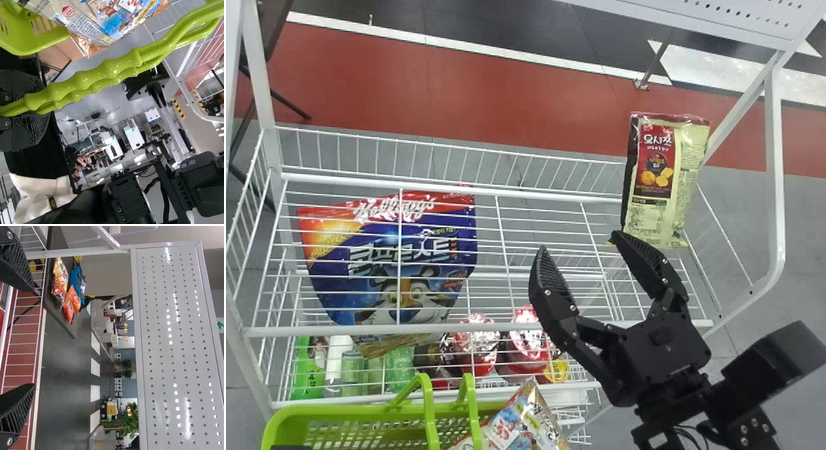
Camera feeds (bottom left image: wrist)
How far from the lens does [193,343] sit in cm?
42.6

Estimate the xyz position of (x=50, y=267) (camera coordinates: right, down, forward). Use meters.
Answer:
(-0.422, -0.488, 1.253)

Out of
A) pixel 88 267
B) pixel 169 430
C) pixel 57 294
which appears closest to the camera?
pixel 169 430

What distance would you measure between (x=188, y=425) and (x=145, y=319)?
0.814 ft

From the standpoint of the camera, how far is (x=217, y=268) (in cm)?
203.8

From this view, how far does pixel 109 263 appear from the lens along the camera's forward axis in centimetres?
202.6

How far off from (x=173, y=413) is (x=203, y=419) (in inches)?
2.39

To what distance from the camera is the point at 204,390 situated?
1.301 ft

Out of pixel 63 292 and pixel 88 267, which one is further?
pixel 88 267

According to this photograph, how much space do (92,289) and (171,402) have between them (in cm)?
225.7

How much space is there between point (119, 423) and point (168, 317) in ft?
24.628

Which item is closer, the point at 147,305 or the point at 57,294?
the point at 147,305

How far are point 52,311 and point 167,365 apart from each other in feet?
3.366

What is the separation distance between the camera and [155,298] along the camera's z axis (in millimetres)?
463

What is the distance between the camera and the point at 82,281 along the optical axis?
1.844 metres

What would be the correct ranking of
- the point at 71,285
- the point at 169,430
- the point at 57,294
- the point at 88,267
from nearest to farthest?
the point at 169,430
the point at 57,294
the point at 71,285
the point at 88,267

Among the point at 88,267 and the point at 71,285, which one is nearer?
the point at 71,285

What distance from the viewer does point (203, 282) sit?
1.528ft

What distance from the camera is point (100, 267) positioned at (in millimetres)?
2088

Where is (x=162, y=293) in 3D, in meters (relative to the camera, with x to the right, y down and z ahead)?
(0.127, -0.113, 0.465)

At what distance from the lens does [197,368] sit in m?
0.410

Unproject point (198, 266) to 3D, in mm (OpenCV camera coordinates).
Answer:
(225, -187, 479)

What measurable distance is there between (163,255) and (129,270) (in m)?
1.744
